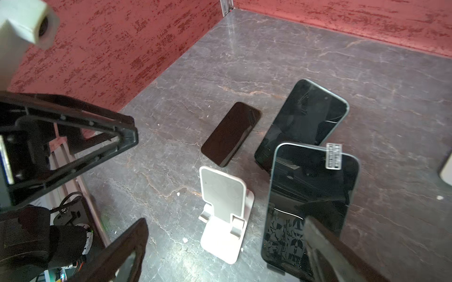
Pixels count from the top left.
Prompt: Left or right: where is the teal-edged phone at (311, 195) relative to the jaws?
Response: To reach the teal-edged phone at (311, 195), the hand has to go right.

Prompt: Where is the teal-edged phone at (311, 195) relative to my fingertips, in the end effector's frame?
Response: The hand-frame displacement from the fingertips to the teal-edged phone at (311, 195) is 8.8 centimeters to the right, 3.1 centimeters down and 5.3 centimeters forward.

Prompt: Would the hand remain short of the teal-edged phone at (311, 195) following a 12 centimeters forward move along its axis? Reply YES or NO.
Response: NO

